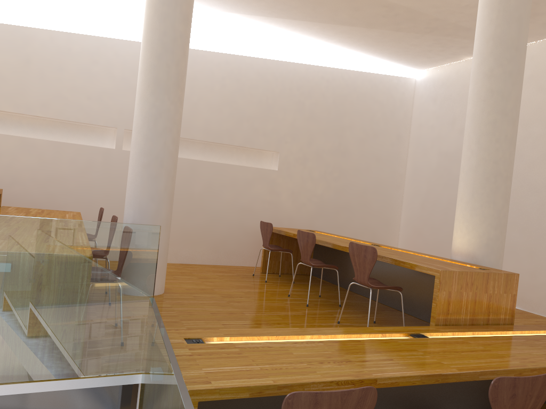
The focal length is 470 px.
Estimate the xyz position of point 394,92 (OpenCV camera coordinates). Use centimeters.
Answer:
(190, -175, 740)

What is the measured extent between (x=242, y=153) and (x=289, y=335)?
4.37 metres

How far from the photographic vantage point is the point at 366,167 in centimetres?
727

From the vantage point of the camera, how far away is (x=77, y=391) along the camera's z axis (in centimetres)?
254

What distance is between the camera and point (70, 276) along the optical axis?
2.26m

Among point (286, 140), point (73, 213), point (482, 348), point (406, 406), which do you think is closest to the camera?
point (482, 348)

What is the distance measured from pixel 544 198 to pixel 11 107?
6106 millimetres

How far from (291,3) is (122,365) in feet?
14.6

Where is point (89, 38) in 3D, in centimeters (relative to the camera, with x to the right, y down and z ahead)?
(-219, -198, 564)

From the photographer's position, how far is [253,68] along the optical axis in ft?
21.2

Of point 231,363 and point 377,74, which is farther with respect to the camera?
point 377,74

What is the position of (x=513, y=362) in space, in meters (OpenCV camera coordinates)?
(1.29, 0.85, 2.54)

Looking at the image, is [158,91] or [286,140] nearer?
[158,91]

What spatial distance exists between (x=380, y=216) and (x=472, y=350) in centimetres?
480

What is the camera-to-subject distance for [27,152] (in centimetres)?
544

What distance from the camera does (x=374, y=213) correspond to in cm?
737

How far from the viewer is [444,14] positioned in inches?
204

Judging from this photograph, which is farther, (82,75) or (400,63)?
(400,63)

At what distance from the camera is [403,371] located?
7.28 ft

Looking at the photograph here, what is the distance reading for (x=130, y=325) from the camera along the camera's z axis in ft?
7.90

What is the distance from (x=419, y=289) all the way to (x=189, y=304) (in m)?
2.14

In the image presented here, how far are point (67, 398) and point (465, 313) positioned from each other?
2.60 meters

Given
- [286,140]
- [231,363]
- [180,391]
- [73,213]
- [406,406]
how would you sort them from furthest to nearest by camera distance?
[286,140], [73,213], [406,406], [231,363], [180,391]
